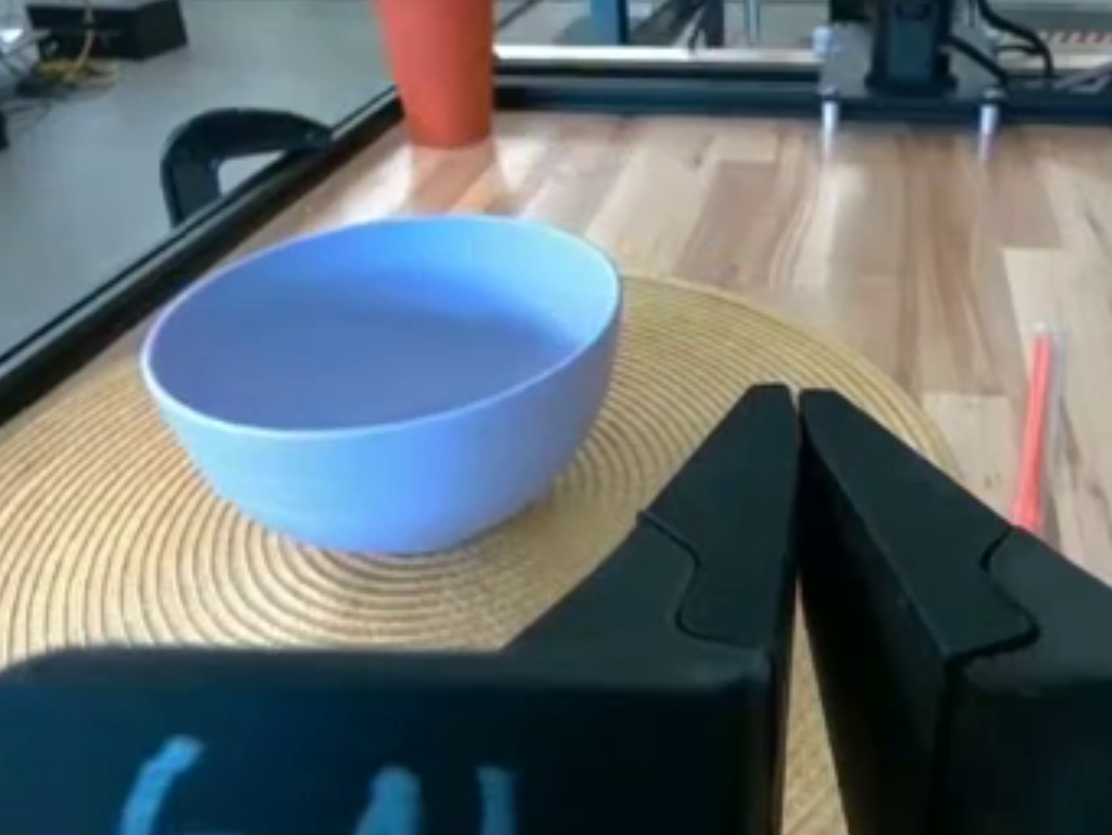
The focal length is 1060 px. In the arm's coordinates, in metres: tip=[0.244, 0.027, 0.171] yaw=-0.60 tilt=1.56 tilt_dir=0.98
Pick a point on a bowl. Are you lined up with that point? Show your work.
Bowl: pixel (389, 370)
Going straight down, the gripper lands: below the image
Gap right in the image: about -0.138 m
Gap up in the image: about 0.262 m
Image right, in the arm's axes = (cos(yaw), sin(yaw)) = (cos(-0.60), sin(-0.60)) = (0.825, -0.565)
Image up, in the arm's axes = (-sin(yaw), cos(yaw)) = (0.565, 0.825)
Move = gap right * image right + gap up * image up = -0.138 * (0.825, -0.565) + 0.262 * (0.565, 0.825) = (0.034, 0.294) m
Goal = tip + move = (0.244, 0.027) + (0.034, 0.294) = (0.278, 0.321) m
Length of the move = sqrt(0.034^2 + 0.294^2) = 0.296 m
Lined up (within 0.02 m)? 0.296 >= 0.02, so no
